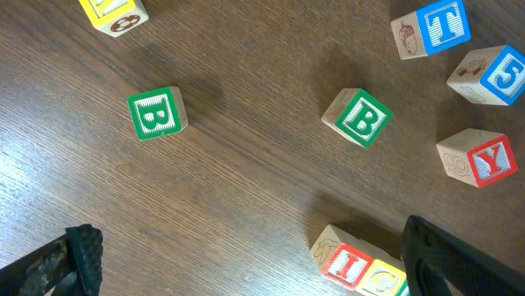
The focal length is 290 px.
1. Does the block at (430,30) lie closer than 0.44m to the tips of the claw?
Yep
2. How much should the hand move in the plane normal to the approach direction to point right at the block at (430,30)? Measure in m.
Right by 0.123m / up by 0.054m
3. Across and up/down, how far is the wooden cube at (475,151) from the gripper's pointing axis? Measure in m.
Right by 0.164m / down by 0.024m
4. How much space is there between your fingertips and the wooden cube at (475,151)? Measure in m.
Roughly 0.196m
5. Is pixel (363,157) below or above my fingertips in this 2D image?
Above
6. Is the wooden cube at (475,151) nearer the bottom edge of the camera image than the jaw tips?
Nope
